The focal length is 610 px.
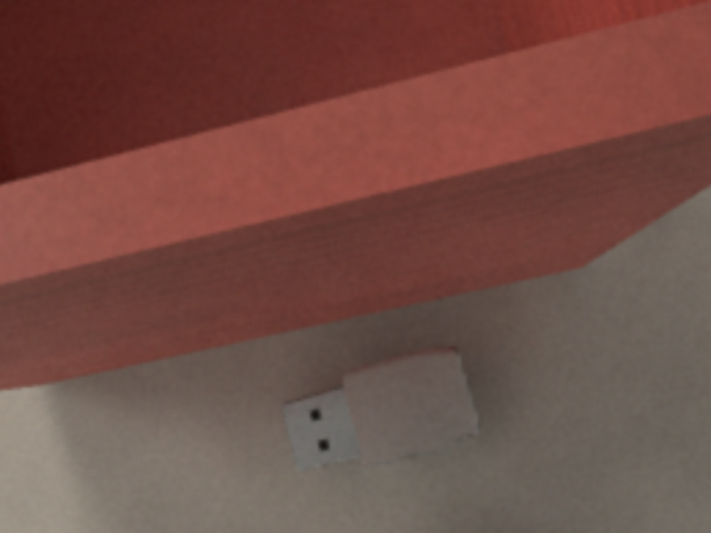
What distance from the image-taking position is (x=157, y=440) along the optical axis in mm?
117

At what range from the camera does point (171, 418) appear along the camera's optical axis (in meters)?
0.116

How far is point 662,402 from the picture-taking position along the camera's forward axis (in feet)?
0.319

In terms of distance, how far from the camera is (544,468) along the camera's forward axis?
3.95 inches

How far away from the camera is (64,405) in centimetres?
12.1

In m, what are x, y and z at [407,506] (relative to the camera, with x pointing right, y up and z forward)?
(0.010, -0.043, 0.105)

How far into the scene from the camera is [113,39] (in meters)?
0.123

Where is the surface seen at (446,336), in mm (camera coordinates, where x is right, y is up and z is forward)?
(17, -13, 107)

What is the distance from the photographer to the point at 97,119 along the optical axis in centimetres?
12.2

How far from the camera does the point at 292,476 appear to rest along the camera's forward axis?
0.361 ft

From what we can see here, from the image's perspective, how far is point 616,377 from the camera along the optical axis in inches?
3.91

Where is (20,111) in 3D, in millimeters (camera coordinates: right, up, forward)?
(-63, 29, 126)
